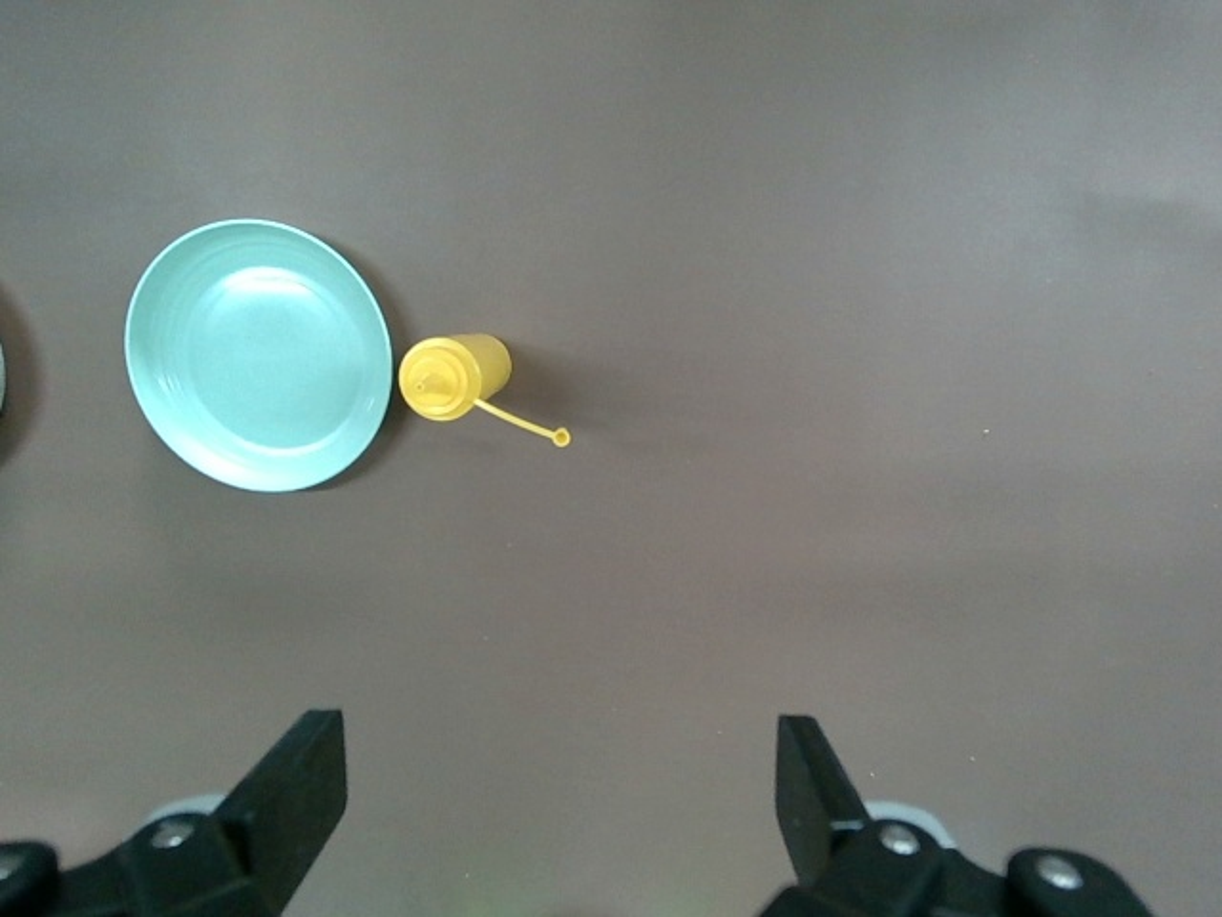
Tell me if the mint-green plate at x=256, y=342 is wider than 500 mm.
Nope
